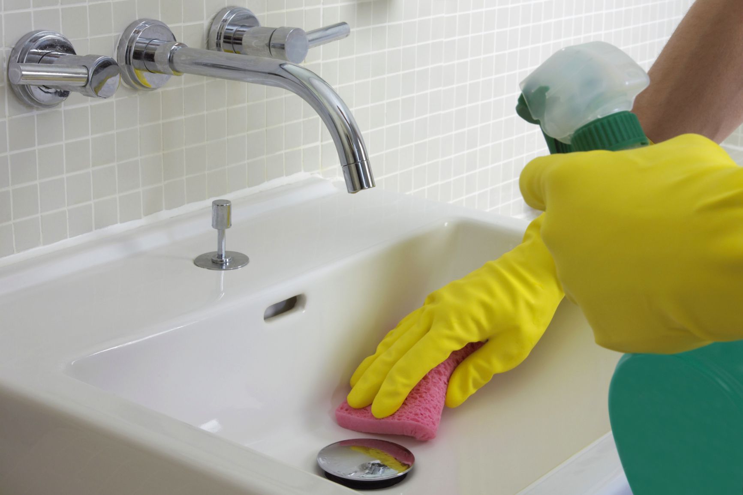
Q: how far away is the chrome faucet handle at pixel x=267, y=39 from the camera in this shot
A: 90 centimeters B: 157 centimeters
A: A
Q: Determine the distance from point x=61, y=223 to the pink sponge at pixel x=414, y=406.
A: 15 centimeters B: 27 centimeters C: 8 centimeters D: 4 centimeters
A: B
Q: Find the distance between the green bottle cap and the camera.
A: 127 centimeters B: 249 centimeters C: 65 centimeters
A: C
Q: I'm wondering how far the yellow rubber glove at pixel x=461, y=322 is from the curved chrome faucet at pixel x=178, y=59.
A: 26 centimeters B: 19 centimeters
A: A
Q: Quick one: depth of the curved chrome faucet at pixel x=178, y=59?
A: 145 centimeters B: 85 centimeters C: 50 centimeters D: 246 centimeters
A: B
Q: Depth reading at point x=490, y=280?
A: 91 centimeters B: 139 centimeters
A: A
